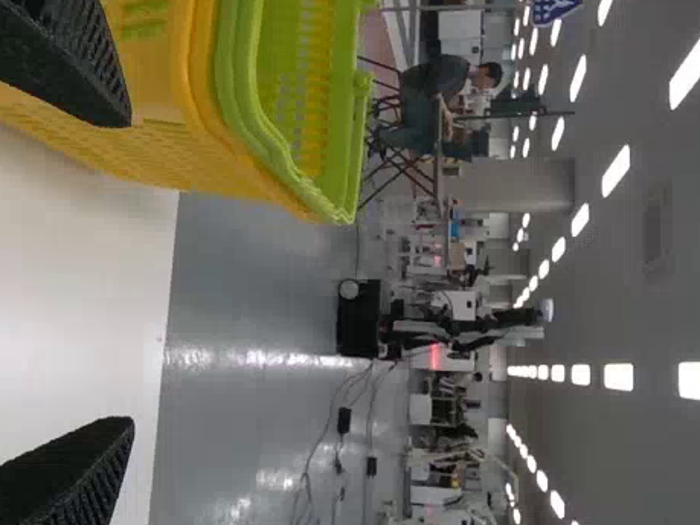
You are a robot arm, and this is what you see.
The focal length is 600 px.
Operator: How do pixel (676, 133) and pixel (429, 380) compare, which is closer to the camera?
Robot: Looking at pixel (676, 133) and pixel (429, 380), what sits nearer the lens is pixel (676, 133).
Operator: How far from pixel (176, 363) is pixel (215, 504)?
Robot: The segment joining pixel (215, 504) and pixel (176, 363) has a length of 0.73 m.
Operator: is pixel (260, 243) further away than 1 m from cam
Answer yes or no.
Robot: yes
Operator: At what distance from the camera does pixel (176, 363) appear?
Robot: Pixel (176, 363) lies at roughly 2.12 m from the camera.
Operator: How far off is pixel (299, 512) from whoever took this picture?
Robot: Looking through the camera, pixel (299, 512) is about 3.66 m away.
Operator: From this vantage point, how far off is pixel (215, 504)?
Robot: The photo places pixel (215, 504) at a depth of 2.47 m.
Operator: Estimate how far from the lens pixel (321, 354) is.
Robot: From the viewpoint of this photo, pixel (321, 354) is 4.09 m away.
